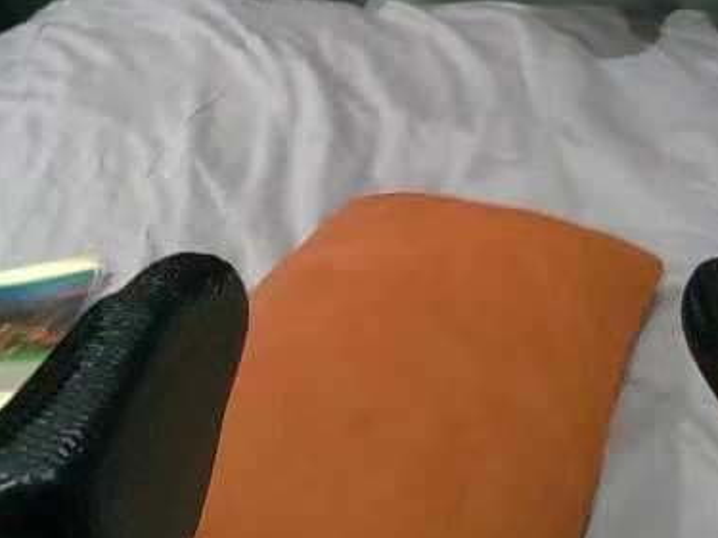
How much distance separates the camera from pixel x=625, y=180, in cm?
~60.4 centimeters

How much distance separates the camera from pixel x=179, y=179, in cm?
~72.0 centimeters

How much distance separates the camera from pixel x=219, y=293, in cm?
~9.5 centimeters

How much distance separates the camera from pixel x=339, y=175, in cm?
~68.5 centimeters

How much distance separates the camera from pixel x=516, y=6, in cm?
~88.8 centimeters

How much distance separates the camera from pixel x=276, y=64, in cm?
~86.0 centimeters

